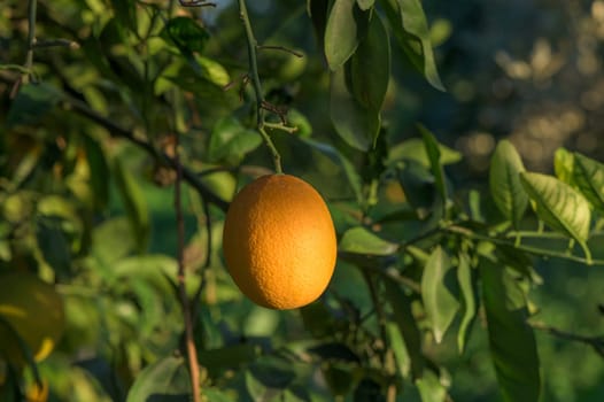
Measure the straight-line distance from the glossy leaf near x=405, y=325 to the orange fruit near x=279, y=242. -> 195 mm
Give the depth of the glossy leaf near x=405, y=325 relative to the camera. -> 999 mm
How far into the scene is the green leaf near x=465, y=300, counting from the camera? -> 960 mm
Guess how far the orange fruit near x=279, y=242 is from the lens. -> 837 mm
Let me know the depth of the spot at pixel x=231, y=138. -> 1036 mm
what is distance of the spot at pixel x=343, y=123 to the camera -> 919 mm
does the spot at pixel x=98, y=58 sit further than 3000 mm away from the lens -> no
